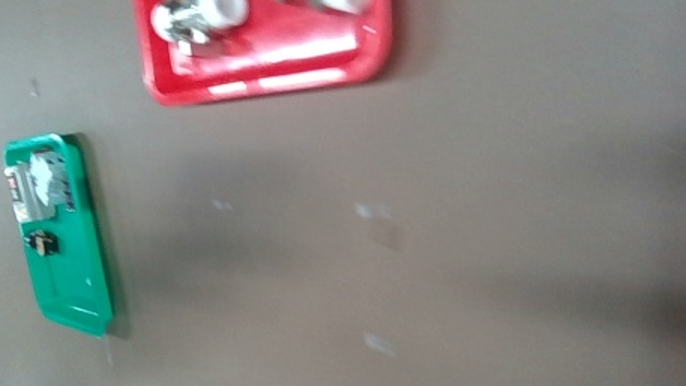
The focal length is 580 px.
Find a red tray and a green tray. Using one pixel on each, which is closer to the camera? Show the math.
Red tray: at (290, 45), depth ≈ 53.5 cm
Green tray: at (69, 284), depth ≈ 104.3 cm
Depths: 53.5 < 104.3
Closer to the camera: red tray
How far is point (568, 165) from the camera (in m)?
0.39
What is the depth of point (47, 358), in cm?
125.1
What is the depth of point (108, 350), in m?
1.01
